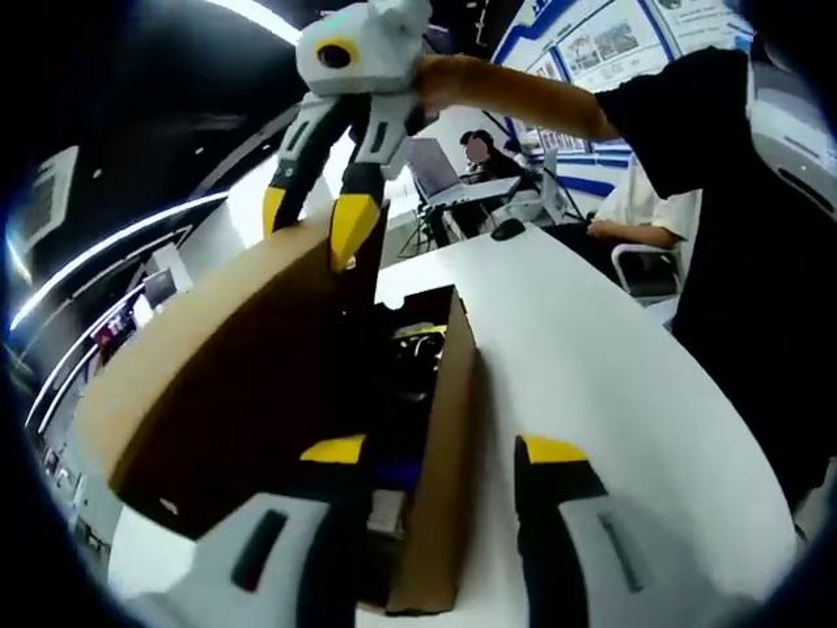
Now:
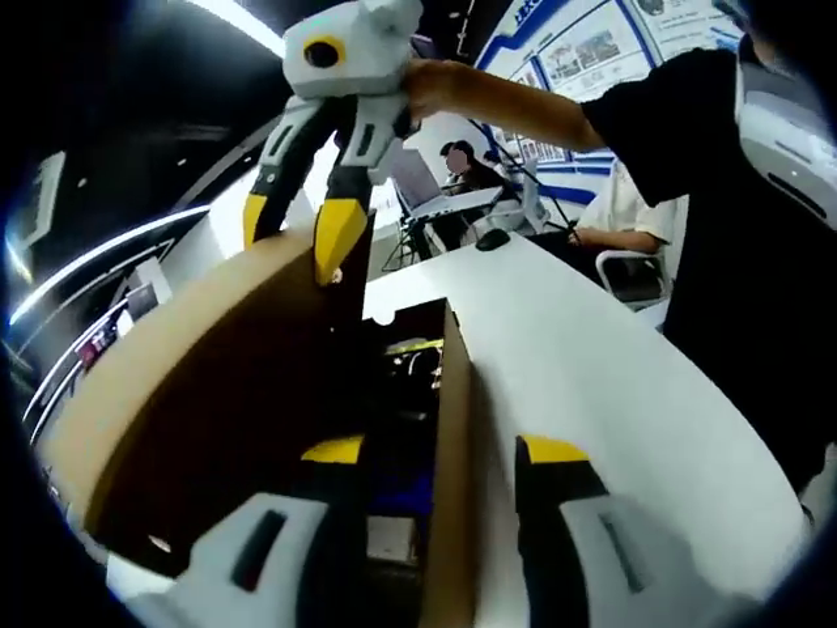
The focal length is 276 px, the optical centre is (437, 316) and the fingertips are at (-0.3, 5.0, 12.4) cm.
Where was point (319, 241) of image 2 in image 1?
[335, 232]
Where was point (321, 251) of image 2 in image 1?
[336, 241]
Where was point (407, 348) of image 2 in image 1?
[414, 332]
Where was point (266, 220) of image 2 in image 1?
[284, 212]
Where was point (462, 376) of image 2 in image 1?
[465, 361]
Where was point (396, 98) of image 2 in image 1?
[408, 97]
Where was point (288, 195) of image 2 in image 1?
[305, 187]
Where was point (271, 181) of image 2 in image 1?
[289, 175]
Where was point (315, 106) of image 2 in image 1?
[331, 103]
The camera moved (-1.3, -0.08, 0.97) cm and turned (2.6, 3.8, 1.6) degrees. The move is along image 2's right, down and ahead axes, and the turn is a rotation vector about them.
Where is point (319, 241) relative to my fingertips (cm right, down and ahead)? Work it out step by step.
In image 1: (335, 232)
Lens distortion: small
With the camera's turn undone = (335, 232) rotated by (-2.6, -3.8, -1.6) degrees = (313, 247)
Parallax in x = 313 − 319 = -6 px, too small to triangulate
Depth ≈ 13.7 cm
Right of the camera ≈ -6.4 cm
Down from the camera ≈ -4.1 cm
Offset = (right, down, depth) − fingertips = (-6.4, -4.1, 13.7) − (-0.3, 5.0, 12.4) = (-6.1, -9.1, 1.3) cm
Between the fingers? no
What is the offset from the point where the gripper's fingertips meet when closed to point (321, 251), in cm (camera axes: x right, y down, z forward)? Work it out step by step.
In image 1: (336, 241)
Lens distortion: small
With the camera's turn undone = (336, 241) rotated by (-2.6, -3.8, -1.6) degrees = (314, 256)
Parallax in x = 314 − 321 = -7 px, too small to triangulate
Depth ≈ 13.8 cm
Right of the camera ≈ -6.3 cm
Down from the camera ≈ -3.5 cm
Offset = (right, down, depth) − fingertips = (-6.3, -3.5, 13.8) − (-0.3, 5.0, 12.4) = (-6.0, -8.5, 1.4) cm
Between the fingers? no
